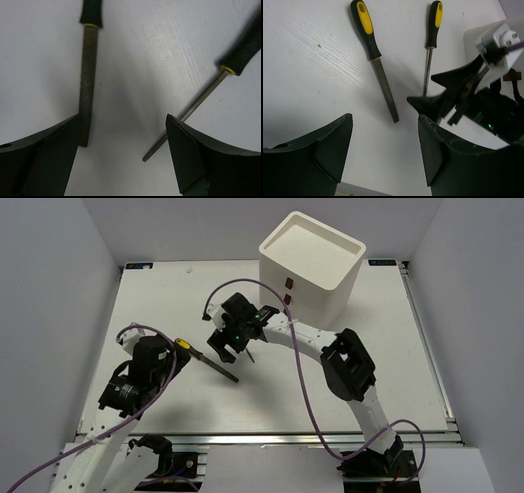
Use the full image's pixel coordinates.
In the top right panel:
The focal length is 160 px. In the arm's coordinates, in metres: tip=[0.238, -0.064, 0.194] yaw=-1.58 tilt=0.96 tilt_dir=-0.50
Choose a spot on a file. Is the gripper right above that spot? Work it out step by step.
File: at (380, 75)
Spot straight below the gripper: (334, 102)
Gap right in the image ≈ 0.092 m
Gap up in the image ≈ 0.052 m
Image right, in the arm's axes = (cos(yaw), sin(yaw)) = (cos(-1.58), sin(-1.58)) = (-0.009, -1.000)
Image up, in the arm's axes = (-sin(yaw), cos(yaw)) = (1.000, -0.009)
Move = gap right × image right + gap up × image up = 0.092 × (-0.009, -1.000) + 0.052 × (1.000, -0.009) = (0.051, -0.092) m
Target = tip + move = (0.238, -0.064) + (0.051, -0.092) = (0.289, -0.156) m
Length of the move = √(0.051² + (-0.092)²) = 0.105 m
Lined up (within 0.02 m)? 0.105 ≥ 0.02, so no
